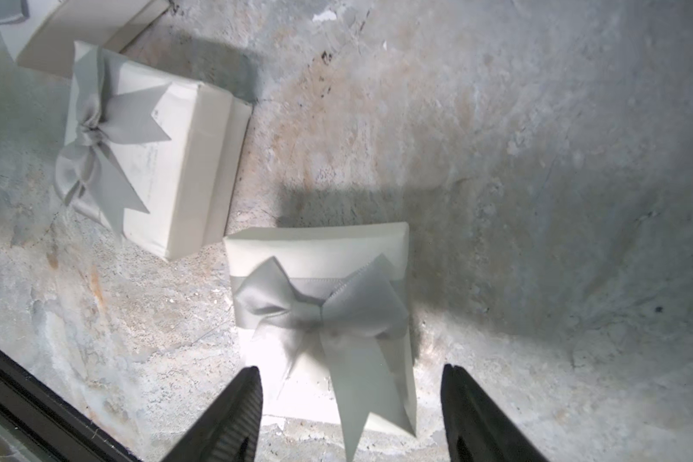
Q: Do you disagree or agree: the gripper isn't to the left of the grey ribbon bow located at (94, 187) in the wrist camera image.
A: Agree.
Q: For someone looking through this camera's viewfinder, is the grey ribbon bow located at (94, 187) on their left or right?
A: Left.
